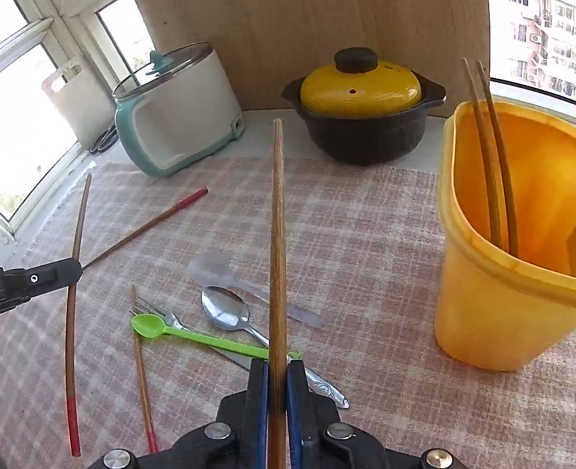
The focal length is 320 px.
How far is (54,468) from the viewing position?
0.209 meters

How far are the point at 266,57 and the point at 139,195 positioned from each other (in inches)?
11.63

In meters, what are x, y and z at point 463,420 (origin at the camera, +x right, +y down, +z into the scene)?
(0.130, 0.128, 0.180)

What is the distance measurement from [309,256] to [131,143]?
11.13 inches

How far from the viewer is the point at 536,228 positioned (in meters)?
0.215

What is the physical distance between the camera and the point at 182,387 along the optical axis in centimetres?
25.0

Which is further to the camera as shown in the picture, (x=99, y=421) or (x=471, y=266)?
(x=99, y=421)

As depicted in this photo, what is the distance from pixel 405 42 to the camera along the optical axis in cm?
36.1

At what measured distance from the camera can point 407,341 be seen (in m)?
0.232

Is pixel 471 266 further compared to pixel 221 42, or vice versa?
pixel 221 42

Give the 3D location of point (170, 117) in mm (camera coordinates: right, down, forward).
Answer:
(-158, -167, 410)

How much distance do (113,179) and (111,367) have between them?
0.378 m

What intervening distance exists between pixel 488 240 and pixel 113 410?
39.0 cm

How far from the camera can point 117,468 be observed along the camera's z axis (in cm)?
5.3

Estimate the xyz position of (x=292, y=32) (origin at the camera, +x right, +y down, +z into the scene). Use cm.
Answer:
(1.1, -30.1, 41.3)

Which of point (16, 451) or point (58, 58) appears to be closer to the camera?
point (16, 451)

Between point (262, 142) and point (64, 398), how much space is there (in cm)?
43.1

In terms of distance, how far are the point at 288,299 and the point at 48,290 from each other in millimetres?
198

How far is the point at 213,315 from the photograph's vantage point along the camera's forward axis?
0.910 ft

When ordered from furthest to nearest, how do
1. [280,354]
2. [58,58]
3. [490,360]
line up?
[58,58] → [490,360] → [280,354]

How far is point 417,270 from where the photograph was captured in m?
0.270

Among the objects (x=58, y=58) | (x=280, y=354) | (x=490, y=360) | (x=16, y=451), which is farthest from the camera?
(x=58, y=58)

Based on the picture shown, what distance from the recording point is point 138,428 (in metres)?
0.231
